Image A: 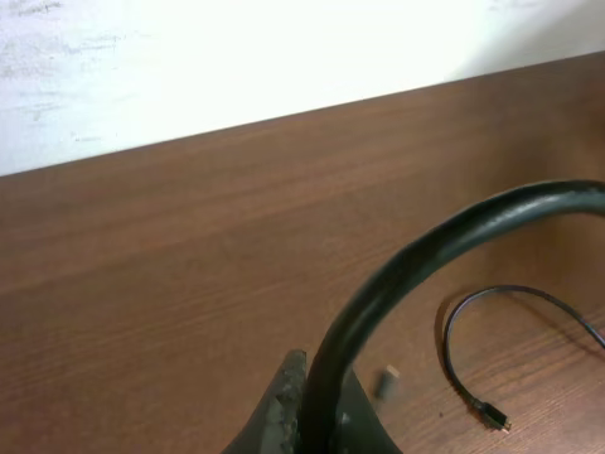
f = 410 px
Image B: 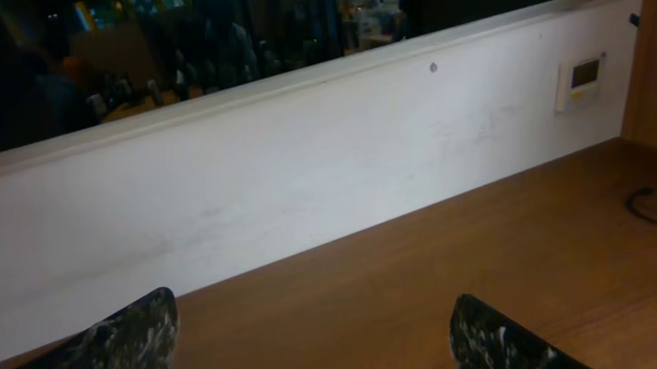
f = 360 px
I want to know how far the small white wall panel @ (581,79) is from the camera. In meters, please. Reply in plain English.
Looks like 0.883 m.
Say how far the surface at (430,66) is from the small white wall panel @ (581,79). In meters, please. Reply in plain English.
Close to 0.436 m.
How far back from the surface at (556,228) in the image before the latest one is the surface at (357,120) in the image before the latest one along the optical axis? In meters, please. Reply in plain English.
by 0.083 m
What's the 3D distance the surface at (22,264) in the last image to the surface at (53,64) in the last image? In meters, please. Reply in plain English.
0.371 m or so.
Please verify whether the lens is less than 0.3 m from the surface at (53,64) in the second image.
No.
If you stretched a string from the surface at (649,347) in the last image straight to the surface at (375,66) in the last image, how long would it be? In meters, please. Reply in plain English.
About 0.619 m.
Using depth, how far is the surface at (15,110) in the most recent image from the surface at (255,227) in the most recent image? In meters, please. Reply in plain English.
About 0.462 m.
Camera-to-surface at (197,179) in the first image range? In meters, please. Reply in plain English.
That's 0.486 m.
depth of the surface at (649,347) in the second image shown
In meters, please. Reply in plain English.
Approximately 0.498 m.
